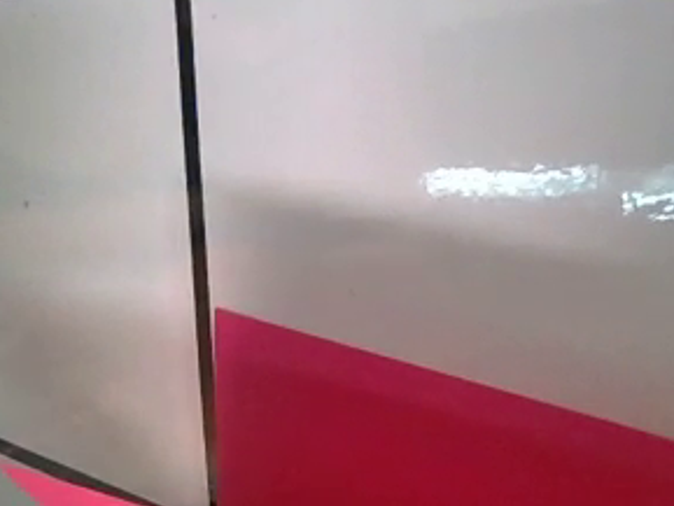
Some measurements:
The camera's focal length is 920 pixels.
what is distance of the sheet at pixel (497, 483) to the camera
Roughly 11.6 cm.
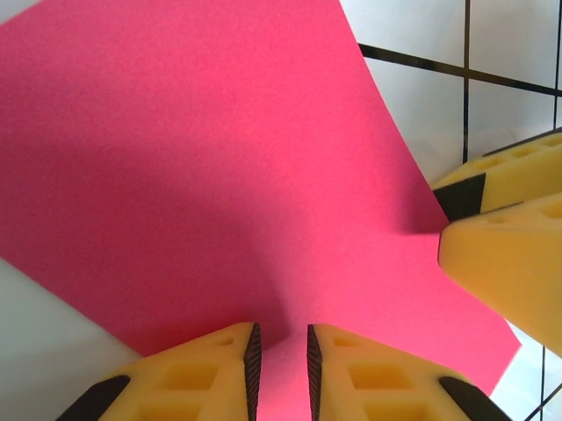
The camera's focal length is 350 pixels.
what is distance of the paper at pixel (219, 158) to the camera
Roughly 8.4 cm.
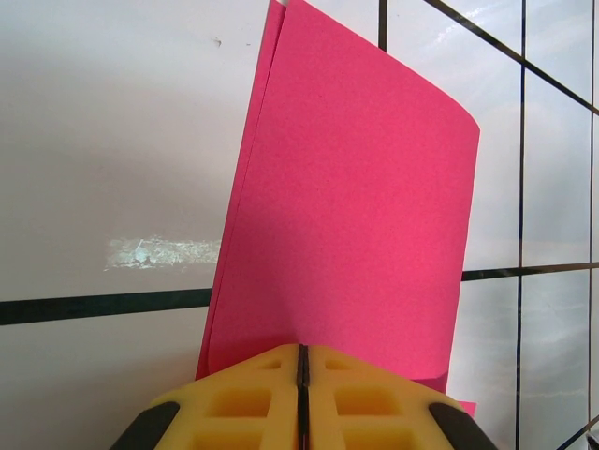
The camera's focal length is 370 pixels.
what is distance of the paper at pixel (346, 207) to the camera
Roughly 10.7 cm.
